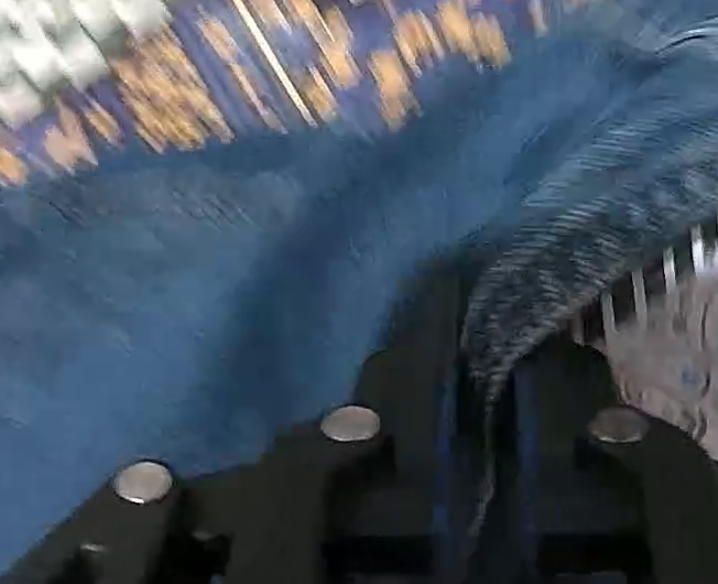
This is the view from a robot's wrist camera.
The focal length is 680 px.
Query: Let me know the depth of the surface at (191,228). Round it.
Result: About 7 inches.
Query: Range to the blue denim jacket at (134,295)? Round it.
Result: About 7 inches.
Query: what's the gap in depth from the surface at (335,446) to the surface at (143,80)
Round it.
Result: About 5 inches.
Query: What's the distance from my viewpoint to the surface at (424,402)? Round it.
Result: About 4 inches.
